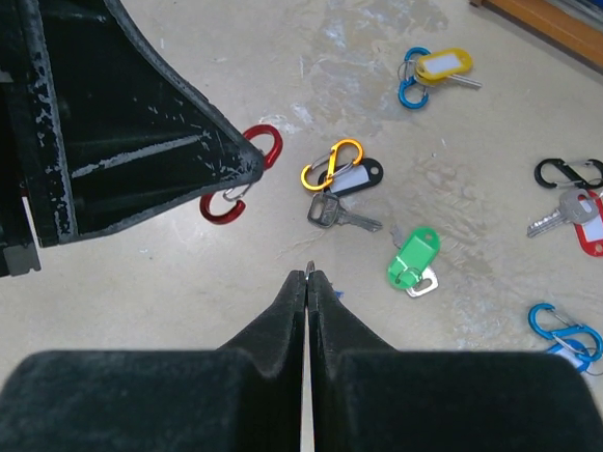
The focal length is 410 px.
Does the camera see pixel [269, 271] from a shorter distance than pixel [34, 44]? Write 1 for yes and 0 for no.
0
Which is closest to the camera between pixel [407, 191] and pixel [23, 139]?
Checking pixel [407, 191] against pixel [23, 139], the one with less depth is pixel [23, 139].
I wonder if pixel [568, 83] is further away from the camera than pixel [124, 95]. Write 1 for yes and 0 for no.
1
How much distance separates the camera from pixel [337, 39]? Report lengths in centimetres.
From the viewpoint of this photo, pixel [337, 39] is 32.3 cm away.
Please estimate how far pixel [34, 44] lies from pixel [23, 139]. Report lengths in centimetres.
The direct distance between pixel [34, 44] and pixel [23, 139] works out to 2.3 cm.
